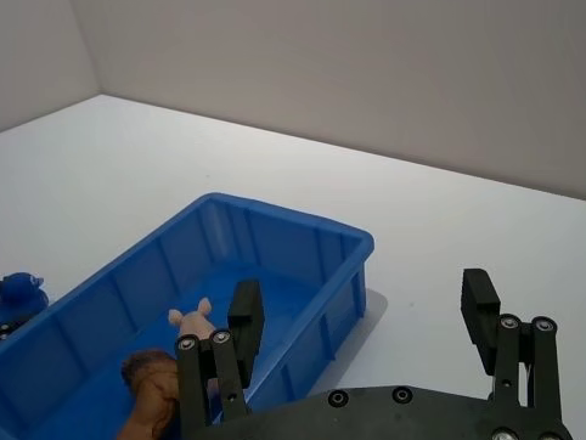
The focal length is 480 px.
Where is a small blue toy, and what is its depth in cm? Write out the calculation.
Pixel: (22, 299)
Edge pixels: (2, 279), (16, 320)
Span in pixels = √((16 − 2)² + (320 − 279)²) = 43 px
True span ≈ 3.7 cm
Distance = focal length × true span ÷ span in pixels = 480 × 3.7 ÷ 43 = 41.3 cm
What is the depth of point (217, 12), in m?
0.67
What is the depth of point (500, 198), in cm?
51.9
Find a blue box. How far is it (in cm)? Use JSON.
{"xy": [46, 393], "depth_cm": 33.3}
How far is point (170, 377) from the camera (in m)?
0.32
